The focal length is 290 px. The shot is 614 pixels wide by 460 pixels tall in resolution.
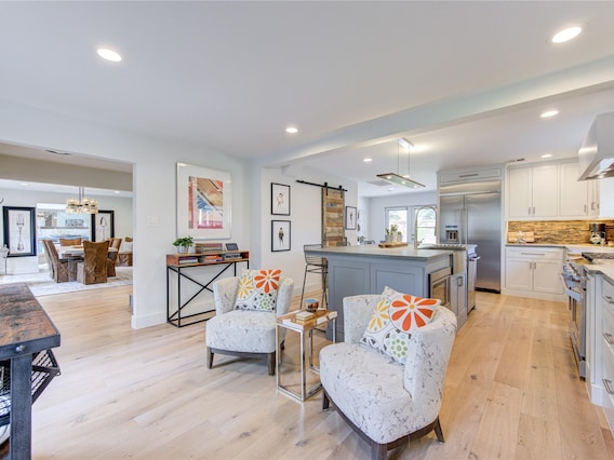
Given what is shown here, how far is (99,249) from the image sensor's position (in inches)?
249

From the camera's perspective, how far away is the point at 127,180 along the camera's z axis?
5.61 m

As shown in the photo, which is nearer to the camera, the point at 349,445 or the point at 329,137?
the point at 349,445

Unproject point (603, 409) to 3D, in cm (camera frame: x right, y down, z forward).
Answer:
(196, 119, 189)

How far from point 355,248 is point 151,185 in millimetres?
2688

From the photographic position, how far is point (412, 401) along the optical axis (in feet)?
4.79

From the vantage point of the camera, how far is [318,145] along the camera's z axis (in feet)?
12.6

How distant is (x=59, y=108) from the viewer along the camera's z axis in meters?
2.87

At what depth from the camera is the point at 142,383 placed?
2312mm

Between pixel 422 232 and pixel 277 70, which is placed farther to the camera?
pixel 422 232

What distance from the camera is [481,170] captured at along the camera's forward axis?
17.3 feet

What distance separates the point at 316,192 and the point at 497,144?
3134mm

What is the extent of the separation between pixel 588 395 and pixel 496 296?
325cm

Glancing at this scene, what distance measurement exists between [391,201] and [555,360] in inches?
301

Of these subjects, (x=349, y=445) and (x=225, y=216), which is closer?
(x=349, y=445)

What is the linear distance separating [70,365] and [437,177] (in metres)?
6.17

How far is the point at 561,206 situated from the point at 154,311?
20.9 feet

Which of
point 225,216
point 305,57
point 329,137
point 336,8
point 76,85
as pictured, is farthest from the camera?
point 225,216

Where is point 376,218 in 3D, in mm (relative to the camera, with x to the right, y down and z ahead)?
(2486, -403, 10306)

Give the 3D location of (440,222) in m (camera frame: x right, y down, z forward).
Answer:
(2.68, -0.14, 5.78)

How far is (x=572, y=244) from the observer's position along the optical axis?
4821 millimetres

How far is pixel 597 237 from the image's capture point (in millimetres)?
4480

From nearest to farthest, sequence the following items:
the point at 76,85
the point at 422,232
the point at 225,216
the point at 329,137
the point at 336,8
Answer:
the point at 336,8
the point at 76,85
the point at 329,137
the point at 225,216
the point at 422,232
